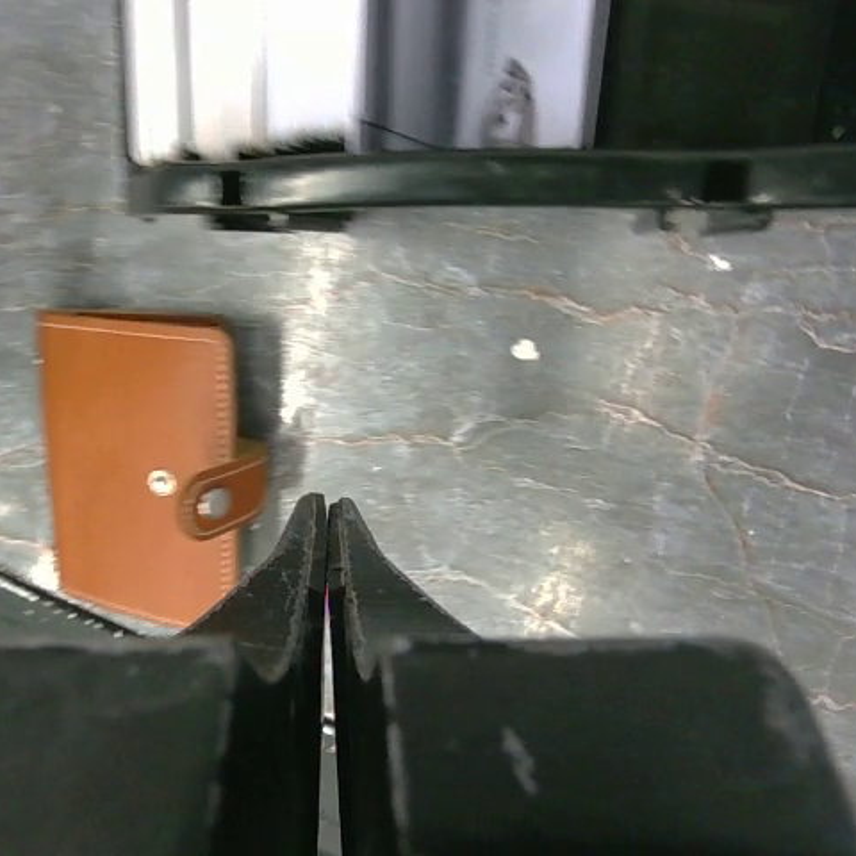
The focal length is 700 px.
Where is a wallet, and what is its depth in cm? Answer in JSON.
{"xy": [157, 485], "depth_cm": 23.6}
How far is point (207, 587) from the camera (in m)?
0.238
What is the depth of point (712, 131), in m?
0.168
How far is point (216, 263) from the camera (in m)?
0.229
